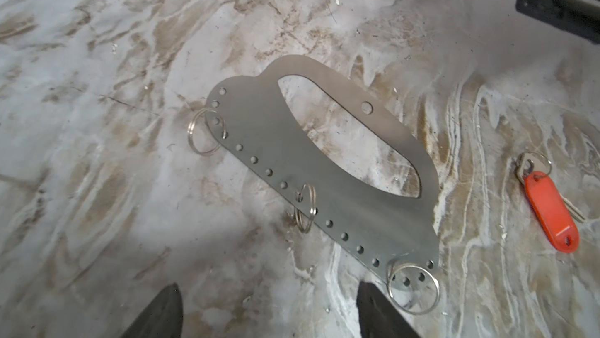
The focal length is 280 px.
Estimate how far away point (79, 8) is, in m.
0.155
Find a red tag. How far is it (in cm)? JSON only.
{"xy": [545, 198], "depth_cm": 17.4}
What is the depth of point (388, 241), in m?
0.152
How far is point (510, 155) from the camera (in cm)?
18.6
